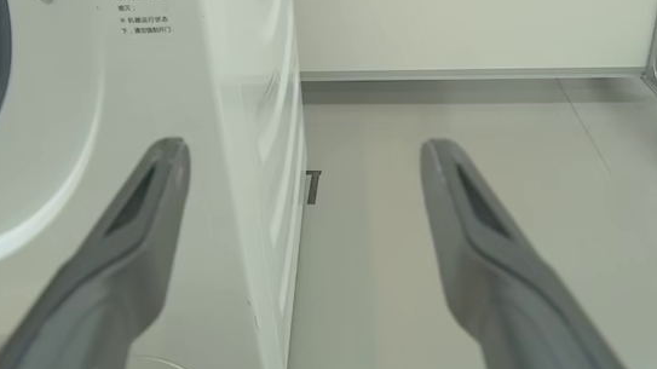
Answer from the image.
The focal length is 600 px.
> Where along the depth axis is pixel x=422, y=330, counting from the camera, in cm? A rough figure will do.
67 cm
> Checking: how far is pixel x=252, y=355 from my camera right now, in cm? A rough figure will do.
49 cm
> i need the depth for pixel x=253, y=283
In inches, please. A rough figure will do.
18 in
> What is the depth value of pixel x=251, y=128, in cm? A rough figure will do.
44 cm
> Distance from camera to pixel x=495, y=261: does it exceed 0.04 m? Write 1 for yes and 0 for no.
1
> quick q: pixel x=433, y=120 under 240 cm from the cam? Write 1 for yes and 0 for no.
1
